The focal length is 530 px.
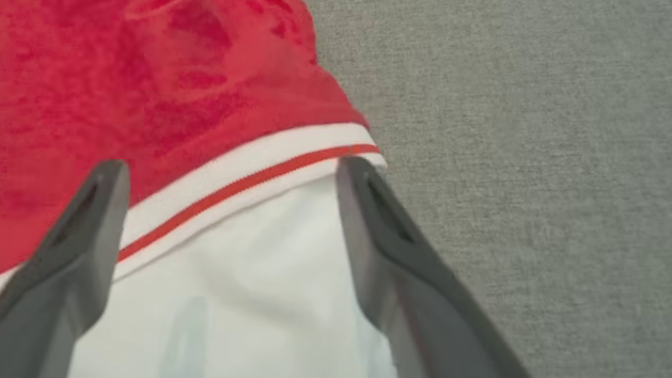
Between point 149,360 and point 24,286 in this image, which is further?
point 149,360

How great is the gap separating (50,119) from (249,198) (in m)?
0.077

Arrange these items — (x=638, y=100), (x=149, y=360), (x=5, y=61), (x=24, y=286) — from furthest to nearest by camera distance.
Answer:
(x=638, y=100)
(x=5, y=61)
(x=149, y=360)
(x=24, y=286)

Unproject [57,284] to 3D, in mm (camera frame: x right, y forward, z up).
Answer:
(-41, 73, -15)

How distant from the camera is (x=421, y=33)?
0.220 metres

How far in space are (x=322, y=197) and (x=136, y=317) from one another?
6.4 cm

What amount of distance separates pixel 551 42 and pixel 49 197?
0.196 metres

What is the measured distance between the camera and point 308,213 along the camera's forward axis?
6.18 inches

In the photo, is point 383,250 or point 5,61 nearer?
point 383,250

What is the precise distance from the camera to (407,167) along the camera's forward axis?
0.187 metres

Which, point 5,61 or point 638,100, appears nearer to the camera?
point 5,61

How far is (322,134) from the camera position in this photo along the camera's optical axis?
0.529 feet

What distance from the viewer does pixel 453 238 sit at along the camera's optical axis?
0.575 ft

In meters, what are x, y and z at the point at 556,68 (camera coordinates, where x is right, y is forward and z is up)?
(0.080, 0.214, 0.045)

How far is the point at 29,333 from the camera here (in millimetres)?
66

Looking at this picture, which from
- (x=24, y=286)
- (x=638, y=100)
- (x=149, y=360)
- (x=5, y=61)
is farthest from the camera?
(x=638, y=100)

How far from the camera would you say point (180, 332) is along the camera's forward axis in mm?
144

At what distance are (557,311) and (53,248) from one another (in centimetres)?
14.0

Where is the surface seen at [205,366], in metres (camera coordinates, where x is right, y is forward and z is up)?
(-0.035, 0.141, -0.048)

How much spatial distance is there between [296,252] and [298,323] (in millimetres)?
19

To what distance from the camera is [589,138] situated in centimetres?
19.8

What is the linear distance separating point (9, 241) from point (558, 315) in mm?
165

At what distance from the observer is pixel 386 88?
204 millimetres
